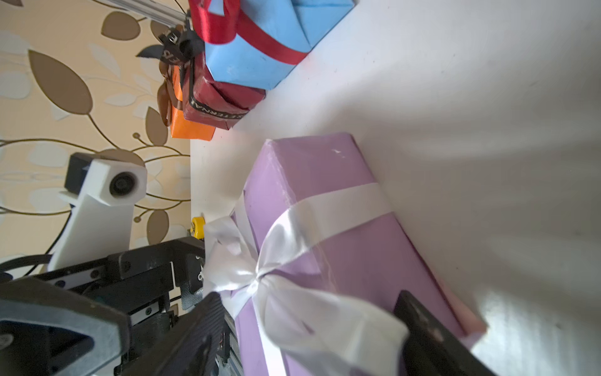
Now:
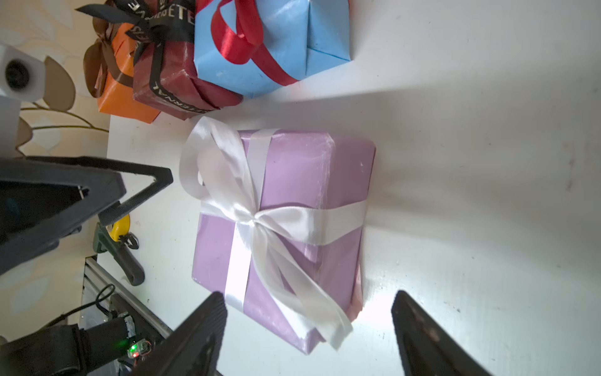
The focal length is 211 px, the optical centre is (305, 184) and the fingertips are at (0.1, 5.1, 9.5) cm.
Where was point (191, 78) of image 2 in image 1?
[210, 83]
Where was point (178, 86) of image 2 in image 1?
[206, 95]
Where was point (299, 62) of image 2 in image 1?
[293, 28]
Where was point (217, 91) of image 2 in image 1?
[237, 90]
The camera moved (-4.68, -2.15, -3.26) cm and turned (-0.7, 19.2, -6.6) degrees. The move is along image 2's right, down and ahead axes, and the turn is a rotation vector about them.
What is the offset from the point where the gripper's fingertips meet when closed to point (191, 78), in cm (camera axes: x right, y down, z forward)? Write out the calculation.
In image 1: (210, 83)
Lens distortion: small
With the camera's turn undone = (210, 83) rotated by (0.7, -19.2, 6.6) degrees = (122, 37)
Disparity in x = 122 − 191 = -69 px
Pixels from centre = 122 − 305 = -183 px
Depth = (focal length × move right − pixels from centre × move ahead) / disparity = (211 × (-4.68) − (-183) × (-3.26)) / (-69) = (-987.48 − 596.58) / (-69) = -1584.06 / (-69) = 23.0 cm
Right of the camera ≈ -12.6 cm
Down from the camera ≈ -10.8 cm
From the fingertips = (right, down, depth) − fingertips = (-12.6, -10.8, 23.0) − (0.1, 5.1, 9.5) = (-12.7, -15.9, 13.5) cm
Is that point where the fingertips would close? no
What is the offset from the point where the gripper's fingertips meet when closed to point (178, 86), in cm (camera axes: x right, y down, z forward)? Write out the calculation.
In image 1: (206, 95)
Lens distortion: small
With the camera's turn undone = (206, 95) rotated by (0.7, -19.2, 6.6) degrees = (114, 50)
Disparity in x = 114 − 178 = -64 px
Pixels from centre = 114 − 305 = -191 px
Depth = (focal length × move right − pixels from centre × move ahead) / disparity = (211 × (-4.68) − (-191) × (-3.26)) / (-64) = (-987.48 − 622.66) / (-64) = -1610.14 / (-64) = 25.2 cm
Right of the camera ≈ -15.3 cm
Down from the camera ≈ -10.9 cm
From the fingertips = (right, down, depth) − fingertips = (-15.3, -10.9, 25.2) − (0.1, 5.1, 9.5) = (-15.4, -16.0, 15.7) cm
Is that point where the fingertips would close? no
